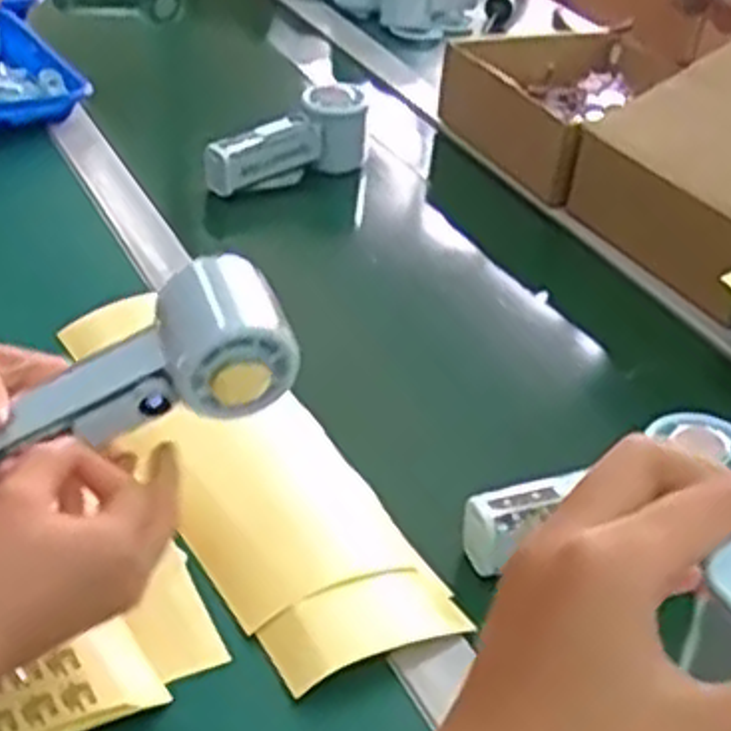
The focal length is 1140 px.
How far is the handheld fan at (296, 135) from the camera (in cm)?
92.6
